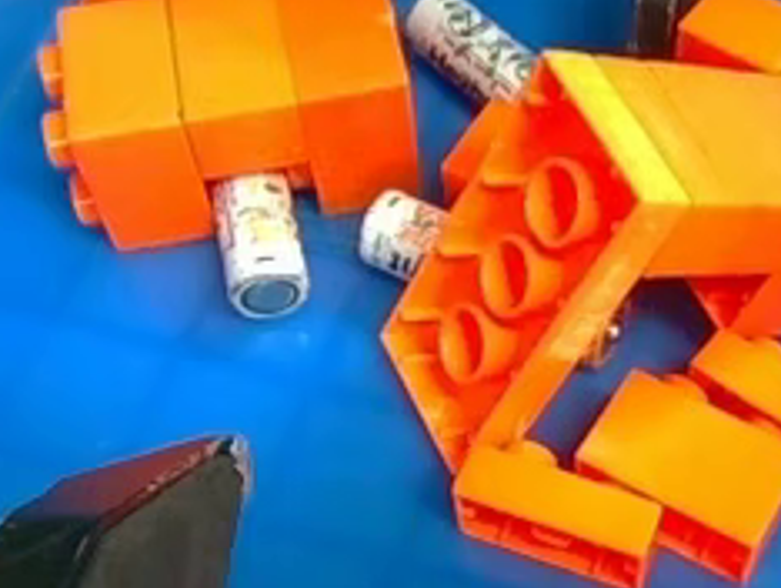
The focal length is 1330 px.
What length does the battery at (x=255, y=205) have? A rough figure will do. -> 1 inch
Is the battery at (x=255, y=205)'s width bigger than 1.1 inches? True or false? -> False
